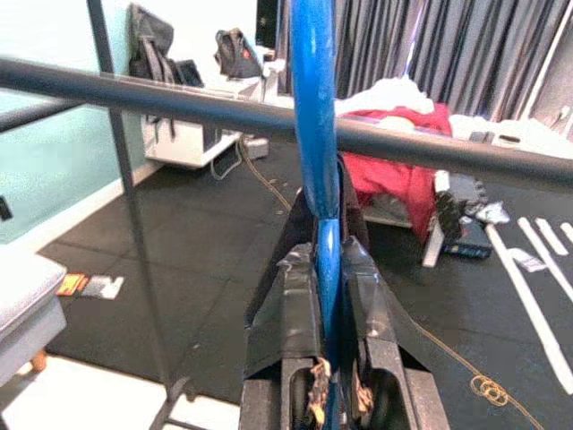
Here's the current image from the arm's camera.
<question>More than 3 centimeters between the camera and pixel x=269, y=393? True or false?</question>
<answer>true</answer>
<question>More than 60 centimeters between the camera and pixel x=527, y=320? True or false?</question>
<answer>true</answer>
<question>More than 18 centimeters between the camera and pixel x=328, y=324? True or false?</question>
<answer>false</answer>
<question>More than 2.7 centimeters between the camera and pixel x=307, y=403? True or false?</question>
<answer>true</answer>
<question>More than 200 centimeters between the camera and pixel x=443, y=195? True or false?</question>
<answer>false</answer>
